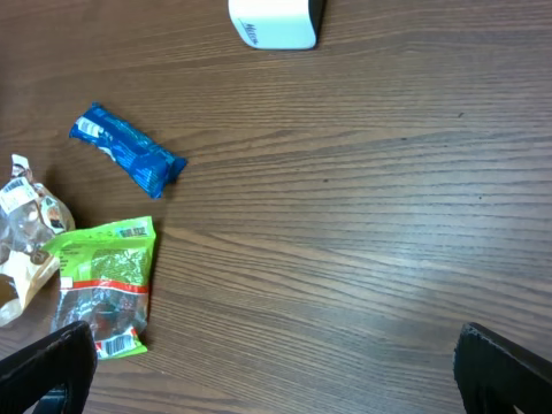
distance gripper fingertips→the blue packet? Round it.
Around 37 cm to the blue packet.
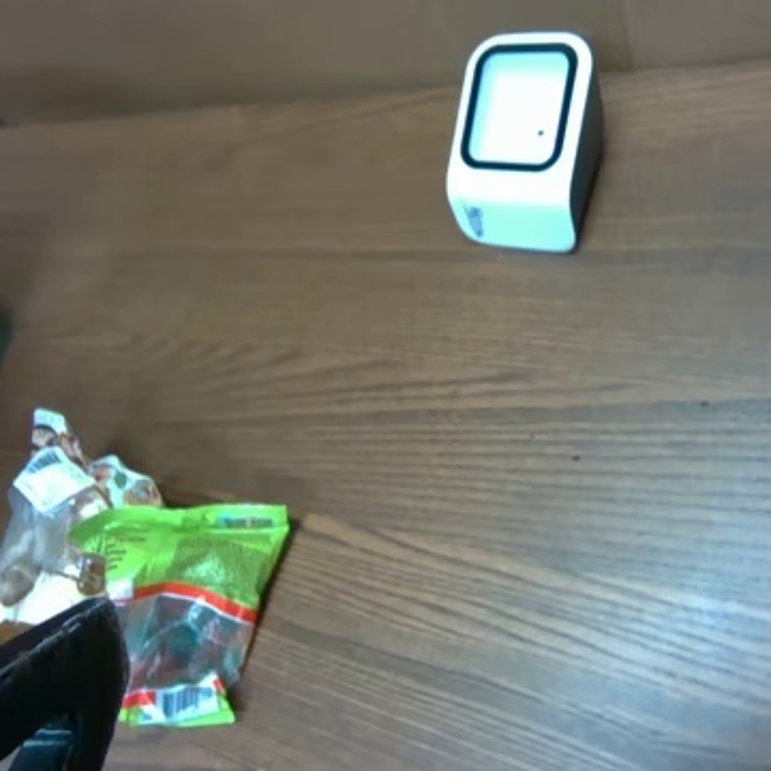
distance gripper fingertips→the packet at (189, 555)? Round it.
Around 42 cm to the packet at (189, 555).
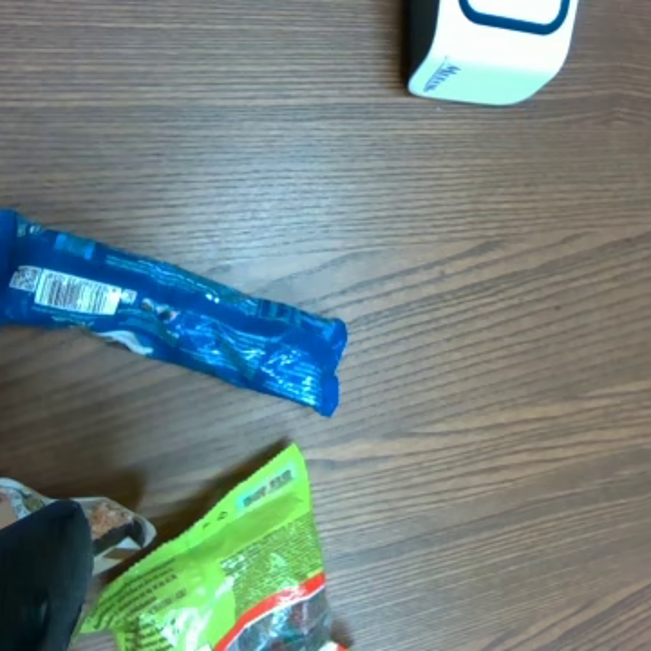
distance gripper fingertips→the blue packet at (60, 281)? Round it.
Around 26 cm to the blue packet at (60, 281).
